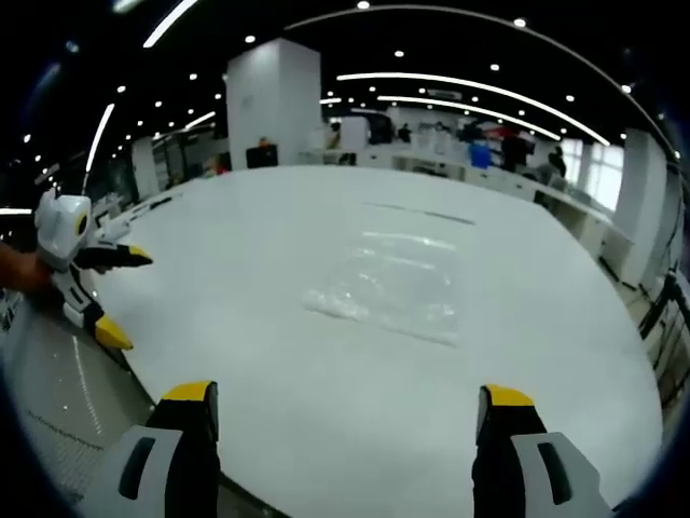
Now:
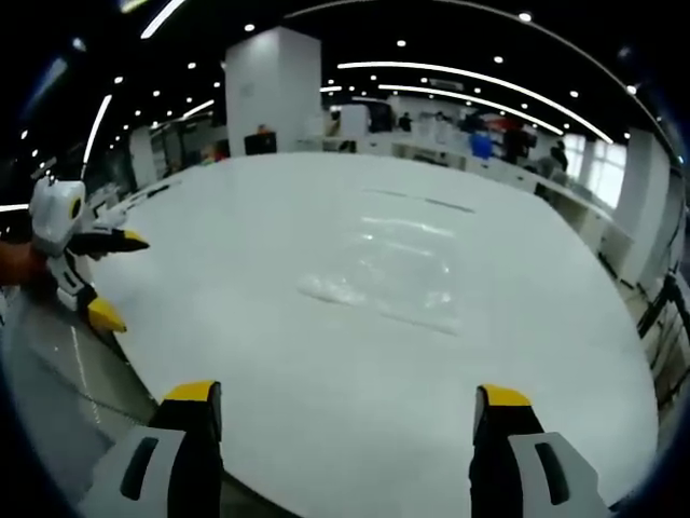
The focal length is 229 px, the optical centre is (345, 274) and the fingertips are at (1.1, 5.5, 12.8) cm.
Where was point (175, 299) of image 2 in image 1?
[178, 313]
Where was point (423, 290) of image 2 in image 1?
[424, 303]
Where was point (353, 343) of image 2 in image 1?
[357, 357]
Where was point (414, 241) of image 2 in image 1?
[415, 254]
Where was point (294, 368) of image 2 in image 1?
[297, 381]
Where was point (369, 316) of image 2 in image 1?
[372, 330]
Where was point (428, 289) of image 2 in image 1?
[430, 302]
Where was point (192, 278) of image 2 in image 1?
[194, 293]
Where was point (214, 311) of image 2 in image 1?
[216, 325]
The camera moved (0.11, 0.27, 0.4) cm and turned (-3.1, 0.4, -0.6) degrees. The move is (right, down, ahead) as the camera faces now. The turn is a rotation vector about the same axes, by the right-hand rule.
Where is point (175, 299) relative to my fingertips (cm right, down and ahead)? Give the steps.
Same point in image 1: (178, 313)
Lens distortion: too large to triangulate
Depth by eye ≈ 23.2 cm
Right of the camera ≈ -21.7 cm
Down from the camera ≈ 3.1 cm
From the fingertips = (right, down, depth) - fingertips = (-21.7, 3.1, 23.2) - (1.1, 5.5, 12.8) = (-22.8, -2.4, 10.4) cm
Between the fingers? no
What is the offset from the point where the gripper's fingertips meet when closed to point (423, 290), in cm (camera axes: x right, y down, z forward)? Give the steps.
Same point in image 1: (424, 303)
Lens distortion: small
With the camera's turn undone = (424, 303) rotated by (3.1, -0.4, 0.6) degrees = (422, 291)
Disparity in x = 422 - 423 = -1 px, too small to triangulate
Depth by eye ≈ 25.3 cm
Right of the camera ≈ 9.0 cm
Down from the camera ≈ 1.8 cm
From the fingertips = (right, down, depth) - fingertips = (9.0, 1.8, 25.3) - (1.1, 5.5, 12.8) = (7.9, -3.7, 12.5) cm
Between the fingers? no
